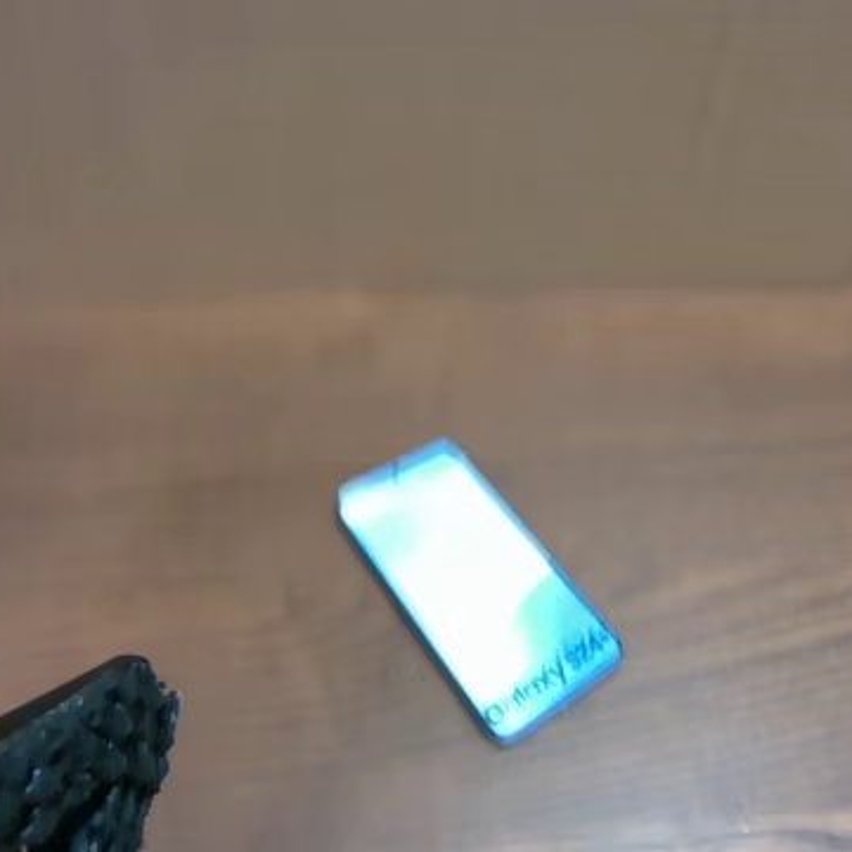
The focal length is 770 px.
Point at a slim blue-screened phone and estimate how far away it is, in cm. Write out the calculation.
Pixel: (519, 637)
Endpoints: (415, 625), (533, 537)
Size in pixels = sqrt((533 - 415)**2 + (625 - 537)**2) = 147 px
Physical size ~ 7.5 cm
Depth = focal length * physical size / size in pixels = 770 * 7.5 / 147 = 39.3 cm
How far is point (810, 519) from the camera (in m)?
0.43
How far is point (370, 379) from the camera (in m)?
0.49
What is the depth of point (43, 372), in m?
0.48
